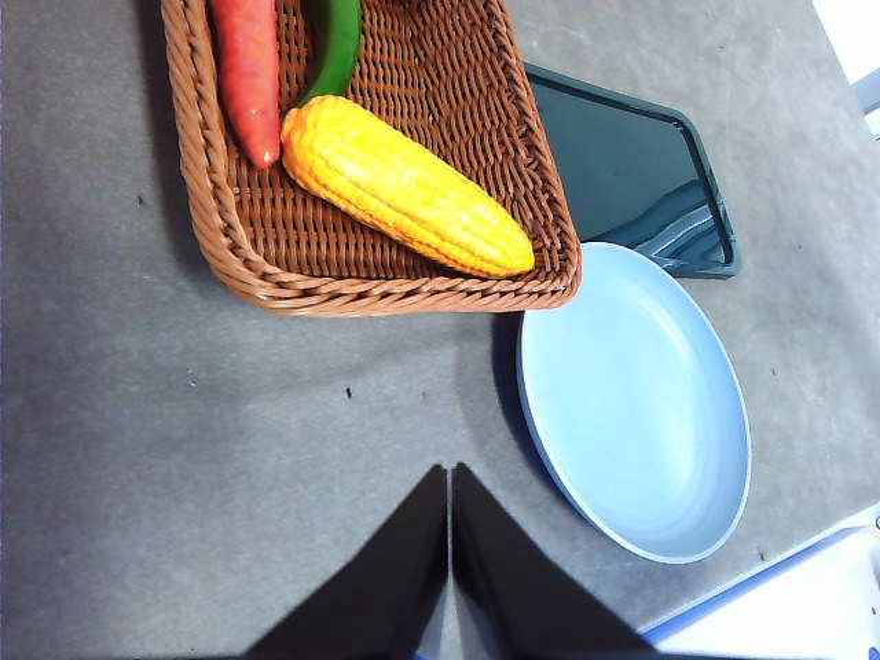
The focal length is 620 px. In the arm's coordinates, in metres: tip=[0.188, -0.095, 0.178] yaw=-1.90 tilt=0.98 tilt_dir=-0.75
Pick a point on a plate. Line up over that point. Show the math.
Plate: at (634, 400)
Going straight down, the gripper lands at: (235, 581)
Gap right in the image ≈ 0.239 m
Gap up in the image ≈ 0.126 m
Image right, in the arm's axes = (cos(yaw), sin(yaw)) = (cos(-1.90), sin(-1.90)) = (-0.323, -0.946)
Image up, in the arm's axes = (-sin(yaw), cos(yaw)) = (0.946, -0.323)
Move = gap right × image right + gap up × image up = 0.239 × (-0.323, -0.946) + 0.126 × (0.946, -0.323) = (0.042, -0.267) m
New position = tip + move = (0.188, -0.095) + (0.042, -0.267) = (0.230, -0.362) m
Distance to move = √(0.042² + (-0.267)²) = 0.270 m
Lined up already (within 0.02 m)? 0.270 ≥ 0.02, so no
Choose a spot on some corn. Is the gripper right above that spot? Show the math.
Corn: at (406, 186)
Going straight down, the gripper lands at: (235, 581)
Gap right in the image ≈ 0.034 m
Gap up in the image ≈ 0.168 m
Image right, in the arm's axes = (cos(yaw), sin(yaw)) = (cos(-1.90), sin(-1.90)) = (-0.323, -0.946)
Image up, in the arm's axes = (-sin(yaw), cos(yaw)) = (0.946, -0.323)
Move = gap right × image right + gap up × image up = 0.034 × (-0.323, -0.946) + 0.168 × (0.946, -0.323) = (0.148, -0.086) m
New position = tip + move = (0.188, -0.095) + (0.148, -0.086) = (0.336, -0.181) m
Distance to move = √(0.148² + (-0.086)²) = 0.171 m
Lined up (within 0.02 m)? 0.171 ≥ 0.02, so no
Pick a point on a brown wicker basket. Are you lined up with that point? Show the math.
Brown wicker basket: at (248, 253)
Going straight down, the gripper lands at: (235, 581)
Gap right in the image ≈ -0.029 m (measured in the arm's xy plane; from this camera angle, the point appears right of the landing spot)
Gap up in the image ≈ 0.104 m
Image right, in the arm's axes = (cos(yaw), sin(yaw)) = (cos(-1.90), sin(-1.90)) = (-0.323, -0.946)
Image up, in the arm's axes = (-sin(yaw), cos(yaw)) = (0.946, -0.323)
Move = gap right × image right + gap up × image up = -0.029 × (-0.323, -0.946) + 0.104 × (0.946, -0.323) = (0.108, -0.006) m
New position = tip + move = (0.188, -0.095) + (0.108, -0.006) = (0.296, -0.101) m
Distance to move = √(0.108² + (-0.006)²) = 0.108 m
Lined up (within 0.02 m)? 0.108 ≥ 0.02, so no
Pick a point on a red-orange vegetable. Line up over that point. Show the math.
Red-orange vegetable: at (248, 69)
Going straight down, the gripper lands at: (235, 581)
Gap right in the image ≈ -0.042 m (measured in the arm's xy plane; from this camera angle, the point appears right of the landing spot)
Gap up in the image ≈ 0.211 m
Image right, in the arm's axes = (cos(yaw), sin(yaw)) = (cos(-1.90), sin(-1.90)) = (-0.323, -0.946)
Image up, in the arm's axes = (-sin(yaw), cos(yaw)) = (0.946, -0.323)
Move = gap right × image right + gap up × image up = -0.042 × (-0.323, -0.946) + 0.211 × (0.946, -0.323) = (0.213, -0.028) m
New position = tip + move = (0.188, -0.095) + (0.213, -0.028) = (0.401, -0.123) m
Distance to move = √(0.213² + (-0.028)²) = 0.215 m
Lined up already (within 0.02 m)? 0.215 ≥ 0.02, so no
